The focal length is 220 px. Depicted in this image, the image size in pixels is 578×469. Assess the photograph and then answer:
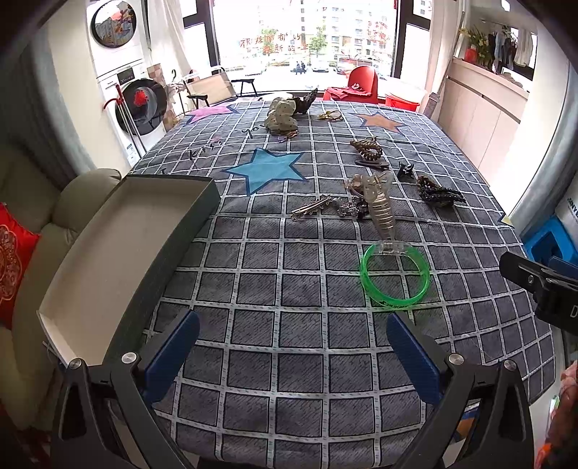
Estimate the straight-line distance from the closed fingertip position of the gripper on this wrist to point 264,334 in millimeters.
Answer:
73

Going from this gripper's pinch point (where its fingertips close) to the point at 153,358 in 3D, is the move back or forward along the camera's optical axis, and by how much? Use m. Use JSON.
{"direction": "back", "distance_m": 0.066}

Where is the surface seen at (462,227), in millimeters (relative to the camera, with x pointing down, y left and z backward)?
(-28, -245, -249)

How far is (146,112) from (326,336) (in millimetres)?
2014

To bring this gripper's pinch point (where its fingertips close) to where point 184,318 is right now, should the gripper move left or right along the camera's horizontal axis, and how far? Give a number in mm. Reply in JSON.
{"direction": "left", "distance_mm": 51}

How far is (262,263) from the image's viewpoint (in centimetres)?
22.9

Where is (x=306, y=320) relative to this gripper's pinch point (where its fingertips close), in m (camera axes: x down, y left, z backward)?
(0.031, -0.013, -0.060)

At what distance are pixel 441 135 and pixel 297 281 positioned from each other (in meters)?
0.56

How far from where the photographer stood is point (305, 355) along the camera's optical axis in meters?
0.17

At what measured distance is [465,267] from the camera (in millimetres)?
212

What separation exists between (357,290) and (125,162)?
145.4 centimetres

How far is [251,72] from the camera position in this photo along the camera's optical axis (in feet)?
5.52

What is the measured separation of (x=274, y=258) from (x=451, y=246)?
0.730 feet

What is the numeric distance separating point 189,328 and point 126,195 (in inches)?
13.52

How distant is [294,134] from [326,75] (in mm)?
1988

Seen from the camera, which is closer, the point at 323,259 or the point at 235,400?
the point at 235,400

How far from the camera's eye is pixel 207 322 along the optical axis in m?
0.19

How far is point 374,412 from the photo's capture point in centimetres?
13.6

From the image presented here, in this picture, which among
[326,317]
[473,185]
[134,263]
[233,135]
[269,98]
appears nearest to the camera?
[326,317]

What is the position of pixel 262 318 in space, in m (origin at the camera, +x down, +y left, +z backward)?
(0.065, 0.026, -0.194)

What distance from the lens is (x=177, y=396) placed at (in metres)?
0.15

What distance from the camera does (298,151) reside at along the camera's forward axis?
0.36m

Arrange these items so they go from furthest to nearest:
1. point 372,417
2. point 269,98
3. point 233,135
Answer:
point 269,98, point 233,135, point 372,417

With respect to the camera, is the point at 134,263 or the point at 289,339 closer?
the point at 289,339

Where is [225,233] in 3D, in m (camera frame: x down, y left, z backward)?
(-0.016, 0.077, -0.256)

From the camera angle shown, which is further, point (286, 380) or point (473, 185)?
point (473, 185)

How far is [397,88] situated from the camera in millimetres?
1427
